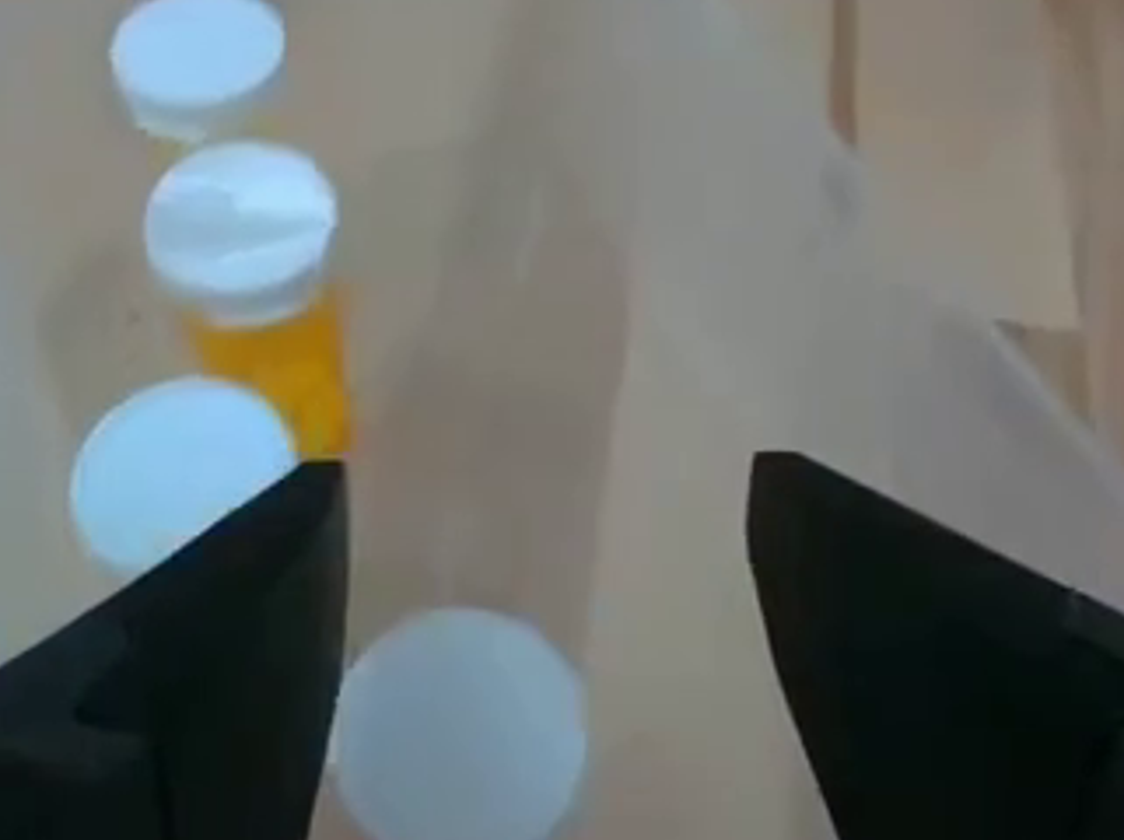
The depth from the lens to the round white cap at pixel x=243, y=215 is fifteen centimetres.
